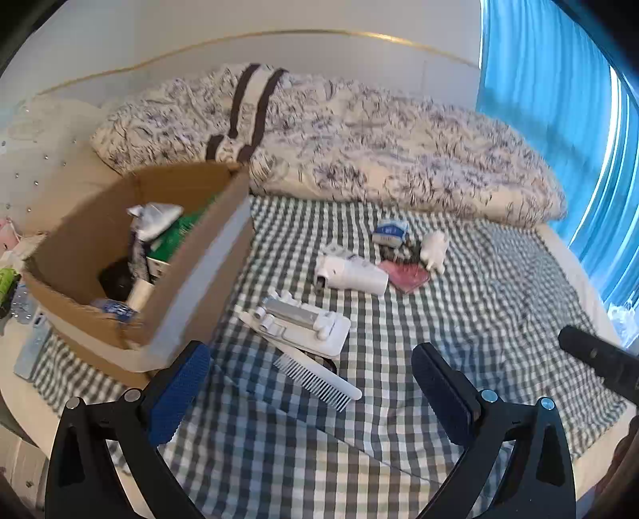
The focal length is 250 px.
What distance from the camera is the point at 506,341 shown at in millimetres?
257

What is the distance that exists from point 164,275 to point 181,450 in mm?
168

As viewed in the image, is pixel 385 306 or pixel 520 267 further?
pixel 520 267

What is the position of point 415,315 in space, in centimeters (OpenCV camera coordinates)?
(13.8, 5.6, 30.1)

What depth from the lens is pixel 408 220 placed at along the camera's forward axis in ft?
1.55

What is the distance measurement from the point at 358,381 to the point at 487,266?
341mm

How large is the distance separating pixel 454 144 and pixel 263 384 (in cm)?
76.9

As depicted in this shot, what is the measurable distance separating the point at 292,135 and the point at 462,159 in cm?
50.0

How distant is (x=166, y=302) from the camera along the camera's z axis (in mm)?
149

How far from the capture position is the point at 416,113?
0.61 meters

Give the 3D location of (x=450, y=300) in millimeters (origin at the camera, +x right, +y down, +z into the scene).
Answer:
(209, 40, 323)

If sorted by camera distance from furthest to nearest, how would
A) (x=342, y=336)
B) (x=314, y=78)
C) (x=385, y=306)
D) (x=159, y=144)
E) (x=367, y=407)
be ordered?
(x=314, y=78) > (x=159, y=144) > (x=385, y=306) > (x=342, y=336) > (x=367, y=407)

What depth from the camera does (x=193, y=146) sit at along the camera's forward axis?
0.49 m

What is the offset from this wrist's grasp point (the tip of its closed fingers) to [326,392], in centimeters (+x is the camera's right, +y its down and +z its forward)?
(1.7, 8.5, 9.6)

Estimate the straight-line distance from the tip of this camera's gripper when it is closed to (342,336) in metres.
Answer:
0.15

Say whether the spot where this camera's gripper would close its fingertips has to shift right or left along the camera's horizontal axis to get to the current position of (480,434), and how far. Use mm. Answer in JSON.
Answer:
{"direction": "right", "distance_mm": 49}

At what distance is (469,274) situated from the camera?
358 millimetres

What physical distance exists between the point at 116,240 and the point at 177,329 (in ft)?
0.86

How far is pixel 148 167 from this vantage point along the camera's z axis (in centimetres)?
30.7

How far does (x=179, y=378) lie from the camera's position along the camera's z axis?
7.6 cm

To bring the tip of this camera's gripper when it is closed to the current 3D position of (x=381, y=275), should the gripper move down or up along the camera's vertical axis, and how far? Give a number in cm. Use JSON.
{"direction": "up", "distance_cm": 3.2}

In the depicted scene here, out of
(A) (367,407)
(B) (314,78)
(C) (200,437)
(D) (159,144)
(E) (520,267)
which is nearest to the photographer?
(C) (200,437)

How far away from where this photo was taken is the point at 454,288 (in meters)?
0.34

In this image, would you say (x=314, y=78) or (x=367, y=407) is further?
(x=314, y=78)

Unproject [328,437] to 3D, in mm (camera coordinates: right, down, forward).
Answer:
(16, 147, 185)

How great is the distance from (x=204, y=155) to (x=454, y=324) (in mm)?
605

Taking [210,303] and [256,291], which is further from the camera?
[256,291]
